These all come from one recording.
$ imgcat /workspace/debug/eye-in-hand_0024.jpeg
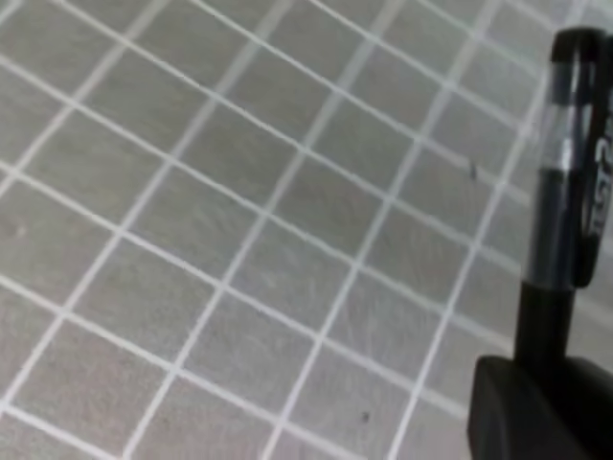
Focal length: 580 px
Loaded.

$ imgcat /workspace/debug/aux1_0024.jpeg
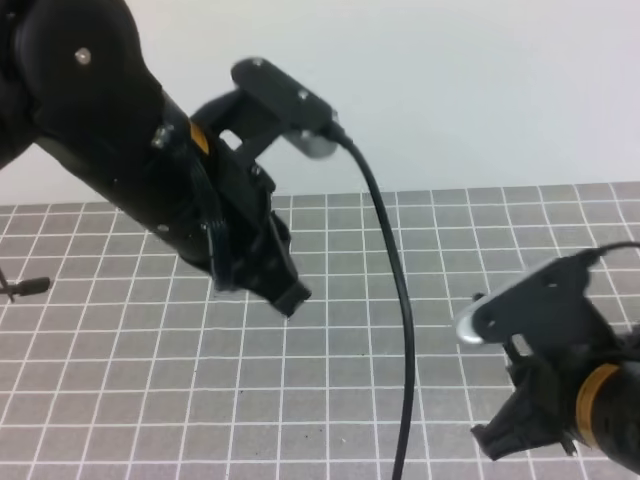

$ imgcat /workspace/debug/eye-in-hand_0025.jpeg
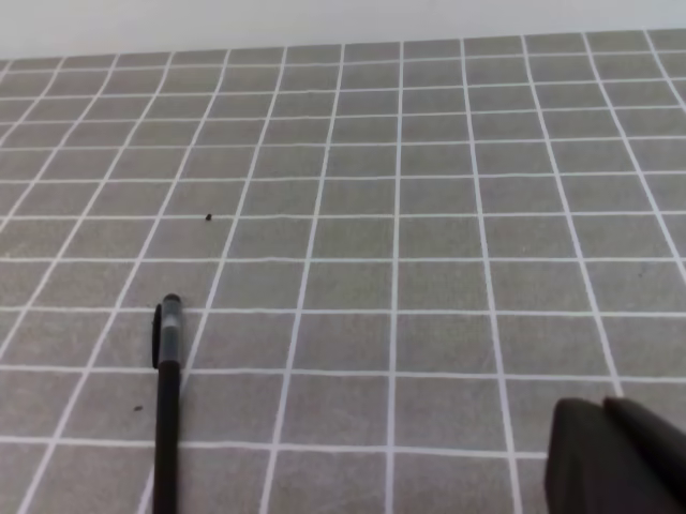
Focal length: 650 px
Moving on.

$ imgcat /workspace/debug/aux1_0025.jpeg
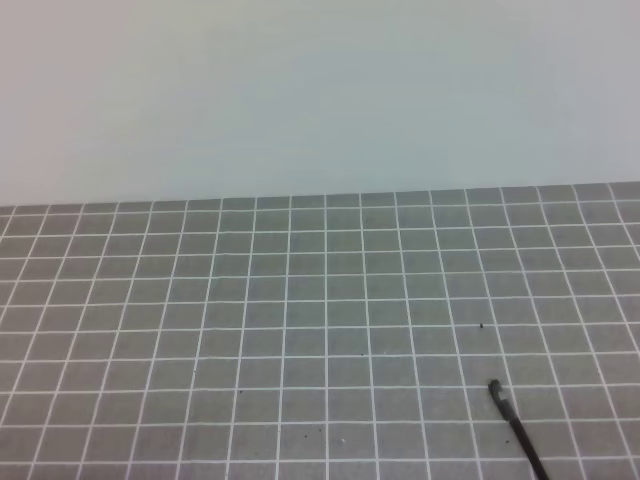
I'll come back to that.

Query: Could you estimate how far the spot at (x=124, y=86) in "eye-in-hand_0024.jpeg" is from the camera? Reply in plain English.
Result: 10.6 inches from the camera.
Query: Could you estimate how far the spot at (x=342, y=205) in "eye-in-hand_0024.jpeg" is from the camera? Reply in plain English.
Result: The depth is 11.1 inches.
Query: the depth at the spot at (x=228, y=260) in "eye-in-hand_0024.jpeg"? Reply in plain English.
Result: 10.1 inches or so.
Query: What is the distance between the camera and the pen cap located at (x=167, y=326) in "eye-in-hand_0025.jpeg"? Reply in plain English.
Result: Close to 13.2 inches.
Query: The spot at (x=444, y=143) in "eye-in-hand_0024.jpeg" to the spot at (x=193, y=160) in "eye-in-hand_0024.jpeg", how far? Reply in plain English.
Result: I get 5.3 inches.
